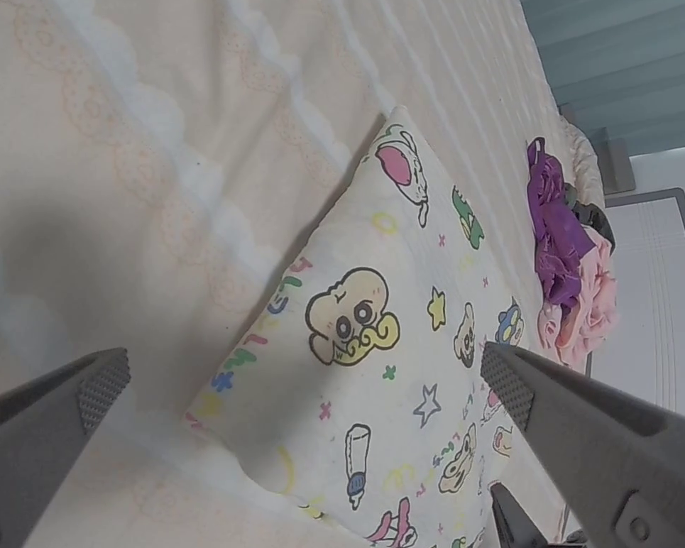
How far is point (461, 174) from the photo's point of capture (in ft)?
1.046

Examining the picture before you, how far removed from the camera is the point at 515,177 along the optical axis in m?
0.488

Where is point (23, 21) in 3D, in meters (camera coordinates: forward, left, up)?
(0.068, 0.097, 0.070)

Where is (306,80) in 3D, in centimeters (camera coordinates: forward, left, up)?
(16.7, 1.7, 9.6)

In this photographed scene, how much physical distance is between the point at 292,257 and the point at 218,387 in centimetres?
6.3

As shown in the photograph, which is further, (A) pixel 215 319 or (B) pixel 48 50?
(A) pixel 215 319

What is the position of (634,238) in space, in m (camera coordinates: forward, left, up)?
(1.269, -1.153, 0.074)

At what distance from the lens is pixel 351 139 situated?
0.642 ft

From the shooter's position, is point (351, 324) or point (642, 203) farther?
point (642, 203)

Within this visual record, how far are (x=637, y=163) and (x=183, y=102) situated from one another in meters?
2.026

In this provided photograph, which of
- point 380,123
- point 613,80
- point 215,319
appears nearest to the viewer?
point 215,319

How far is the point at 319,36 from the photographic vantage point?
174mm

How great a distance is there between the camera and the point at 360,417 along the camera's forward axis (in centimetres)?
14.9

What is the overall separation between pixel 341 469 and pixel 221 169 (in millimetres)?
123

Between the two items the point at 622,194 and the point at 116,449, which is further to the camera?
the point at 622,194

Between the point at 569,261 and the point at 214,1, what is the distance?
0.609 meters

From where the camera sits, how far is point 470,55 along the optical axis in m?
0.388

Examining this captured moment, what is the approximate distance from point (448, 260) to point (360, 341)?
82mm

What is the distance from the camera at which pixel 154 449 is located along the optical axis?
0.112m

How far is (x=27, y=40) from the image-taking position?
7.1 centimetres

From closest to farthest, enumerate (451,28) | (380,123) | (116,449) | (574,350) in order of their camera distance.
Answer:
1. (116,449)
2. (380,123)
3. (451,28)
4. (574,350)

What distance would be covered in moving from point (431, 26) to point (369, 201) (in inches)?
10.19

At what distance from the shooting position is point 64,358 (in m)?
0.090
